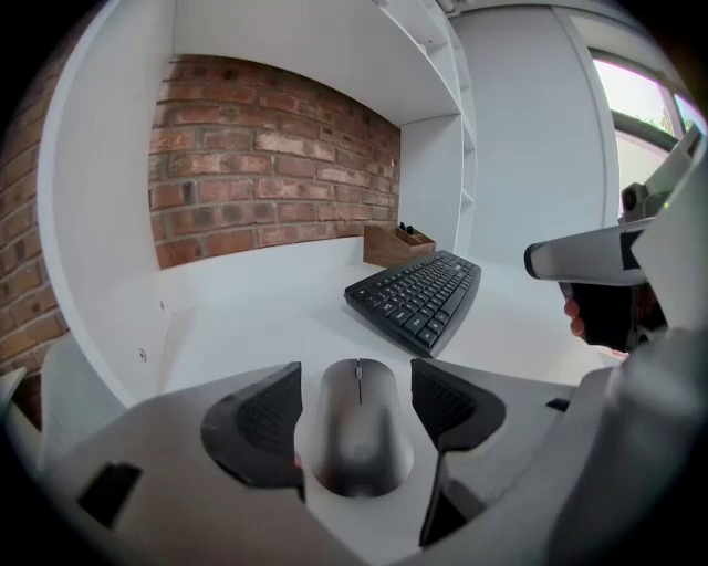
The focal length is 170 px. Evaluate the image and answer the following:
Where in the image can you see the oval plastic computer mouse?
(356, 442)

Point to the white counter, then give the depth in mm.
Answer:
(256,320), 221 mm

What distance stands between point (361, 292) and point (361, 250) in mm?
321

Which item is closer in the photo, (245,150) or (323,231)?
(245,150)

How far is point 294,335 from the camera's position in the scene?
19.7 cm

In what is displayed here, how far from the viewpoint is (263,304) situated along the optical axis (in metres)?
0.264

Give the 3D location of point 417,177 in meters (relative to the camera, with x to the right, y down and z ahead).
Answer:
(0.219, -0.363, 0.510)

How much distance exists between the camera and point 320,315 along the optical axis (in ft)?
0.794

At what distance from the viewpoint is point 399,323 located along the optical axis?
18.0 cm

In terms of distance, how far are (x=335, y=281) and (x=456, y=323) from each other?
25.4 cm

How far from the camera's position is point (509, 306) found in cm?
26.0

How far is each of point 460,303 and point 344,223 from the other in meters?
0.433

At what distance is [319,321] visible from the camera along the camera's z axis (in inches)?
8.96

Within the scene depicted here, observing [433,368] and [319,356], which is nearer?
[433,368]

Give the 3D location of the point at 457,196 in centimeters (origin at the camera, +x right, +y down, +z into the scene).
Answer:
(31.8, -26.4, 43.9)

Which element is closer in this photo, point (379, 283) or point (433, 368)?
point (433, 368)

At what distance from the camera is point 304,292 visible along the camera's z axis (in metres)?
0.313

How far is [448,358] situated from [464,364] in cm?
1.8

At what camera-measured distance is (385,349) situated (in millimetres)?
179
